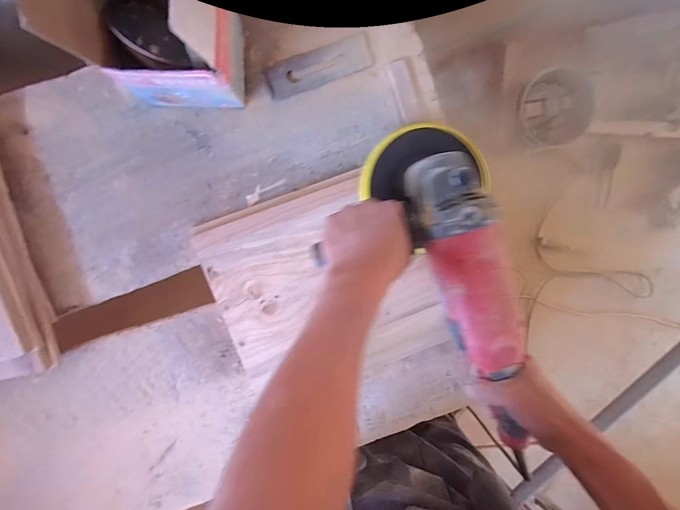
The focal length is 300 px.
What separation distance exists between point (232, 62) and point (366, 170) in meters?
0.209

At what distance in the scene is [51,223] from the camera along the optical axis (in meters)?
0.446

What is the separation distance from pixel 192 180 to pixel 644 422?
6.433 ft

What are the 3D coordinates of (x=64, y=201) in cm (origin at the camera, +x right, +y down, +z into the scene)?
(-38.8, -7.6, 42.9)

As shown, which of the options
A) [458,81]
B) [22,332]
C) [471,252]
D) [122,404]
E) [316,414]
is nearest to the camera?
[316,414]

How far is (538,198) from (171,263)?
1278mm

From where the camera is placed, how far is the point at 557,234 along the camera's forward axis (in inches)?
47.44

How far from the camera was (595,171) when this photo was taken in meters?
1.167

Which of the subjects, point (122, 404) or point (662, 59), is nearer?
point (122, 404)

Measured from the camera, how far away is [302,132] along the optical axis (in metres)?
0.437

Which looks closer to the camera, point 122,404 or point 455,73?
point 122,404

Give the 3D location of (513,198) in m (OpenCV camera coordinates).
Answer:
(0.664, -0.217, 1.166)

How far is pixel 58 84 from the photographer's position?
40.5cm

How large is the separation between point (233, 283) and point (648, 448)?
6.228ft

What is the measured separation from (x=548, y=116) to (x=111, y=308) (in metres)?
1.413

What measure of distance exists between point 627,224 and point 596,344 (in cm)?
51.2

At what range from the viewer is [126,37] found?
0.321 meters

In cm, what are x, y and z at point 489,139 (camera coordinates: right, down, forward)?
(54.7, -42.4, 111.5)

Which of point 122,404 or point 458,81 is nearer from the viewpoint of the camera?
point 122,404

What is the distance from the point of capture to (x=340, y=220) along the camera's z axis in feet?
1.073

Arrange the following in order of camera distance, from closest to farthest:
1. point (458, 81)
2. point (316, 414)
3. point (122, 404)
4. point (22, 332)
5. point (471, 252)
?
point (316, 414), point (471, 252), point (22, 332), point (122, 404), point (458, 81)

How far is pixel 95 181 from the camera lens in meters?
0.432

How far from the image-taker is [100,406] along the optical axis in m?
0.474
